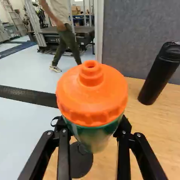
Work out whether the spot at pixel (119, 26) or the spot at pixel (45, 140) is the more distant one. The spot at pixel (119, 26).
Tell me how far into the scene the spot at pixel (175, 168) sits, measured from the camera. 21.9 cm.
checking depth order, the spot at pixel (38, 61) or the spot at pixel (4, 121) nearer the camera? The spot at pixel (4, 121).
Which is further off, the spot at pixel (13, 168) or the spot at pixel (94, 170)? The spot at pixel (13, 168).
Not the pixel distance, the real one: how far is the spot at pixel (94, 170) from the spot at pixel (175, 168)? 22.4 cm.
